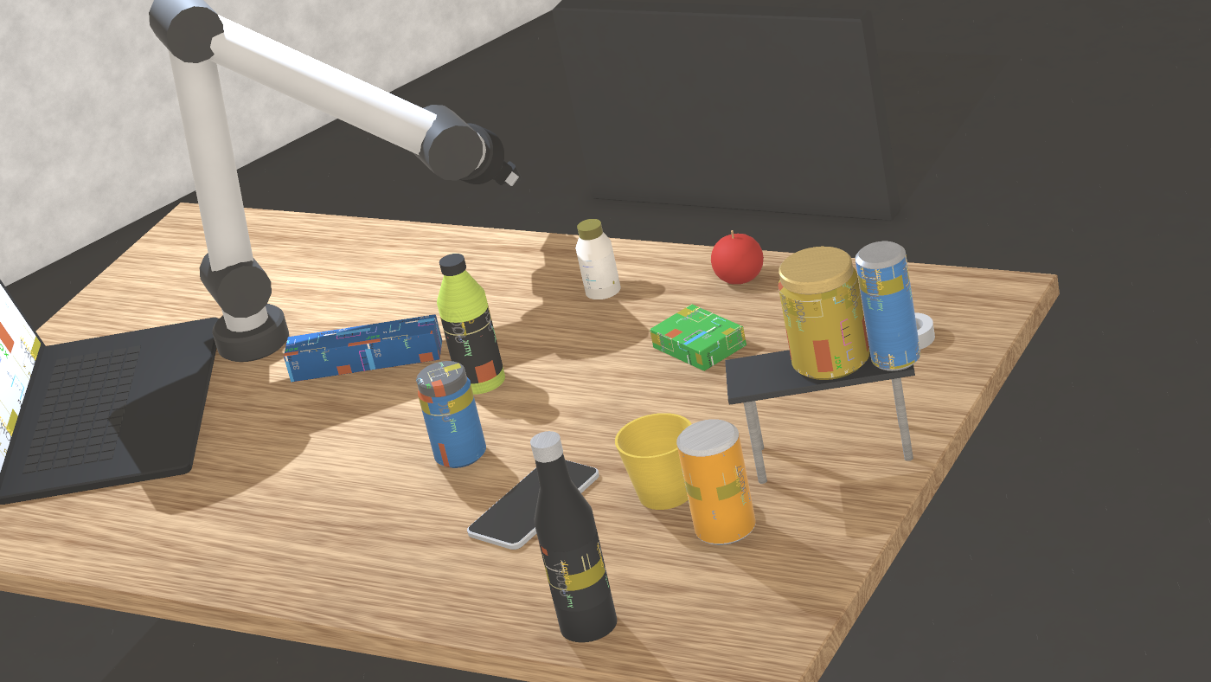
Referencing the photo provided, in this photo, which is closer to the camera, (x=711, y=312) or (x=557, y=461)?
(x=557, y=461)

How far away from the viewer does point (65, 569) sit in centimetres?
309.0

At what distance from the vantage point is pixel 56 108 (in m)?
5.751

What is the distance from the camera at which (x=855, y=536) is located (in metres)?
2.862

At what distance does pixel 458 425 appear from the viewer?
3.084 m

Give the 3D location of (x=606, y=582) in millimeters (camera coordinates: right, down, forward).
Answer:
(1, 247, 2780)

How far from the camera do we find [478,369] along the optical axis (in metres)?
3.233

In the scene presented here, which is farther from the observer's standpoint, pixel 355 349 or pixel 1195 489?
pixel 1195 489

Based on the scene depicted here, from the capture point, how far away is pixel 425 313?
344.1 centimetres

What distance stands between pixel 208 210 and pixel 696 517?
81.3 centimetres

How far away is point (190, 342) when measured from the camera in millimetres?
3466

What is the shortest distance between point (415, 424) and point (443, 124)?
362 mm

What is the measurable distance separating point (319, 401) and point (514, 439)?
0.290m

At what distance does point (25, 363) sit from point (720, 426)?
1039mm

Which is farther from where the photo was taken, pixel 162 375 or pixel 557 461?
pixel 162 375

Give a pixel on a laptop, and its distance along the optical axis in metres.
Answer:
[99, 406], 3.367 metres

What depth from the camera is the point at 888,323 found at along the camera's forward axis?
286.8 centimetres

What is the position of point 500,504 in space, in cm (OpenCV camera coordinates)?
(-11.7, 18.1, 302.4)

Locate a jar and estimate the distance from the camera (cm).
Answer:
(451, 414), 307.5 cm
